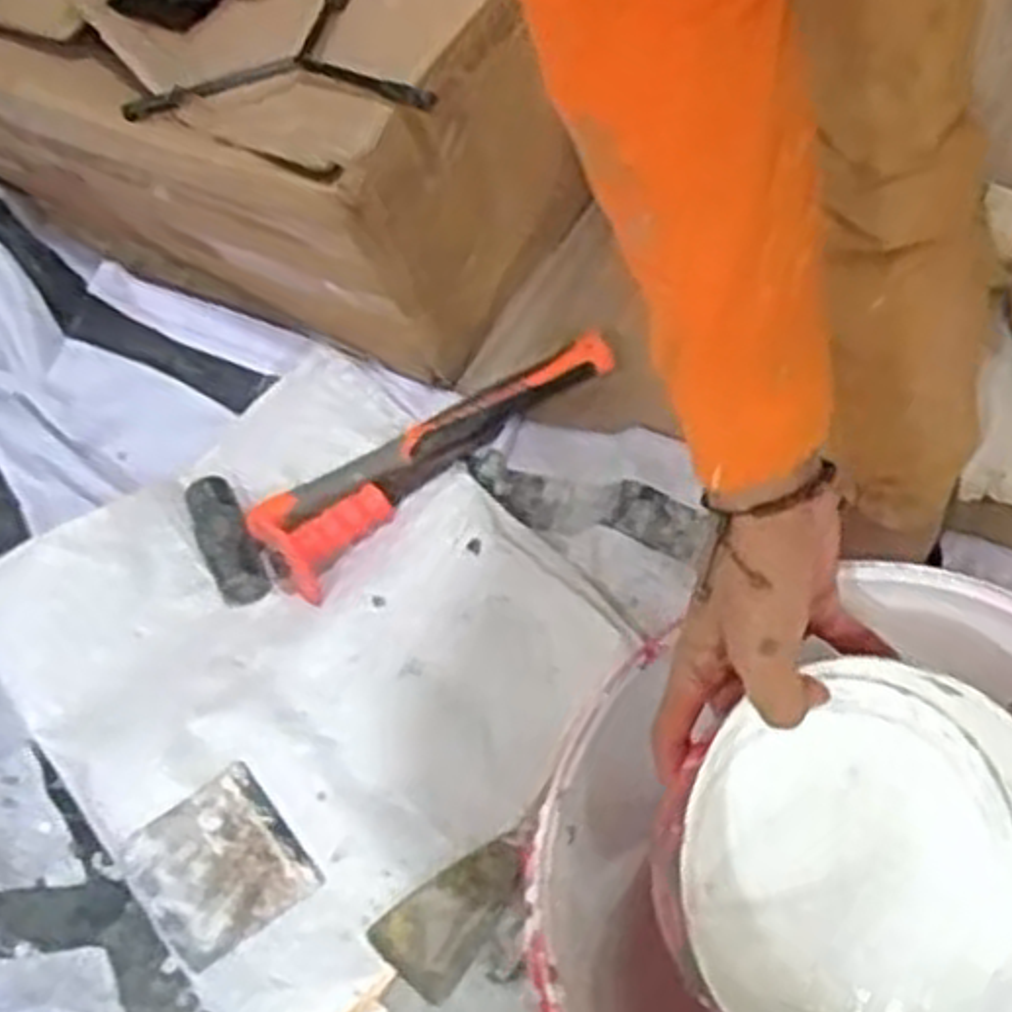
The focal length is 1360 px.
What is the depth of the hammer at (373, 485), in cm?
108.2
